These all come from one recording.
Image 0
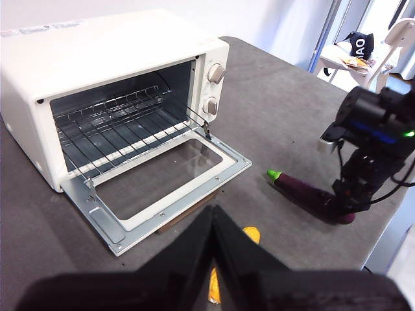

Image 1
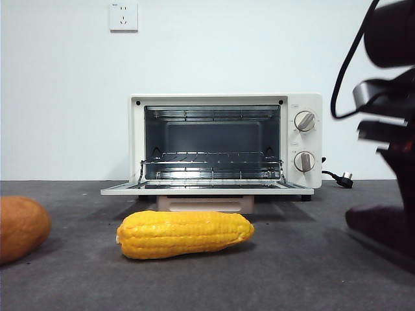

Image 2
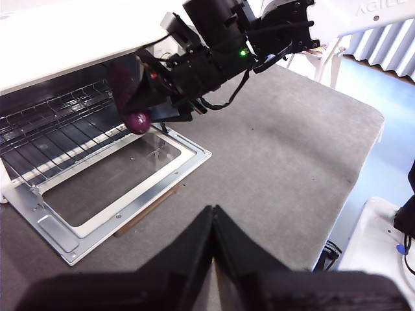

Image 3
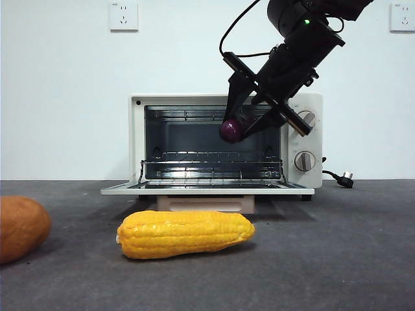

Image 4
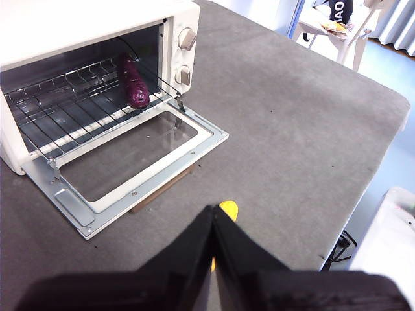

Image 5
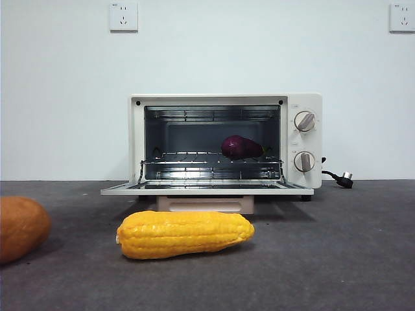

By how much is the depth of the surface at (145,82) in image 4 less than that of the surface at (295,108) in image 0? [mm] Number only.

219

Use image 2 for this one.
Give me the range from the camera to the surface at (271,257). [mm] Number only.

86

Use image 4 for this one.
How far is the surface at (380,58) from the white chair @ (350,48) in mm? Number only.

1252

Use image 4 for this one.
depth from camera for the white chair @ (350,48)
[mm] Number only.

1871

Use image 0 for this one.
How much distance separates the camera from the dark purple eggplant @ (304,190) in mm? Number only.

537

